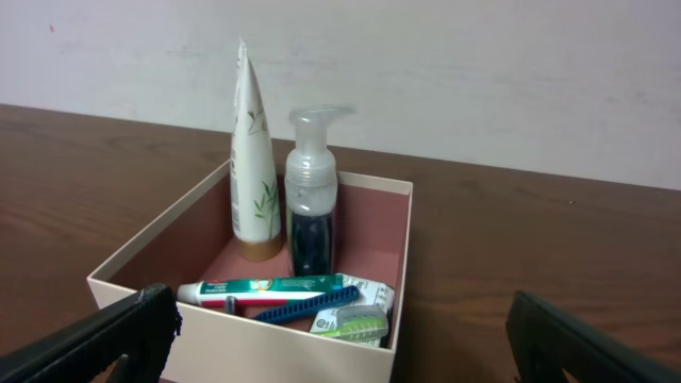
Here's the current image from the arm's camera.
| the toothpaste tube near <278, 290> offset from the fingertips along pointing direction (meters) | 0.145 |
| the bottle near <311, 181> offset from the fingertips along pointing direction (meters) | 0.177 |
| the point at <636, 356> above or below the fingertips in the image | below |
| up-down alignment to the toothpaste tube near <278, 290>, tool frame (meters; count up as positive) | -0.116 |
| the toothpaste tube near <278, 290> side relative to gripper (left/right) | left |
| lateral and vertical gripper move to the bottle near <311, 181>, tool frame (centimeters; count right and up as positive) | -2.2, -3.5 |
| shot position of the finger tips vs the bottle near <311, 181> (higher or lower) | lower |
